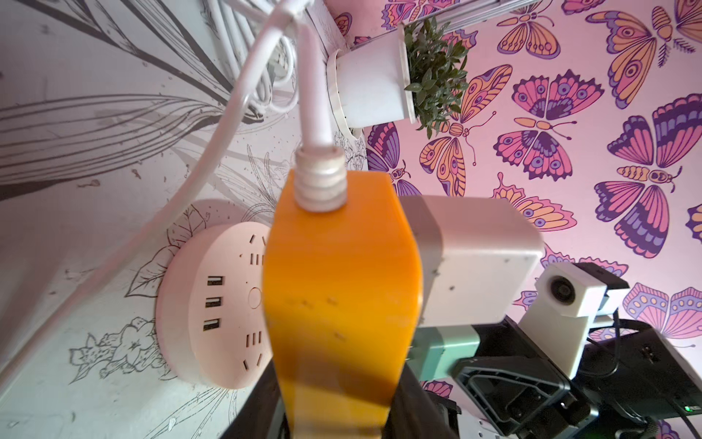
Compute the depth of point (x=590, y=182) in camera coordinates. Measure in mm. Roughly is fine. Use a full sentence. -> Relative to the camera, point (x=590, y=182) sits at a depth of 550 mm.
Is point (x=137, y=390) located more distant from the camera compared to point (x=182, y=415)? -> No
what is distance between point (x=182, y=415) and point (x=106, y=417)
Measure in mm. Roughly is fine. Use a full sentence. -> The actual distance between point (x=182, y=415) and point (x=106, y=417) is close to 45 mm.
Depth reading at point (x=106, y=417), in mm? Roughly is fine. Tell me briefly. -> Point (x=106, y=417) is at a depth of 120 mm.
From the camera, how far is point (x=612, y=86), in mm? Roughly is fine. Use a full sentence. -> From the look of it, point (x=612, y=86) is 527 mm from the camera.
How far does point (x=191, y=379) lie from the point of view of this shot, in mm? Roughly is fine. Tell me briefly. -> The distance from the camera to point (x=191, y=379) is 150 mm.
Depth of point (x=551, y=293) from the viewer, in mm? Roughly is fine. Tell me briefly. -> Looking through the camera, point (x=551, y=293) is about 200 mm away.
How much distance lies between point (x=590, y=182) and point (x=191, y=379), point to point, in mm? Roughly is fine. Tell me briefly. -> The straight-line distance between point (x=590, y=182) and point (x=191, y=379) is 782 mm.
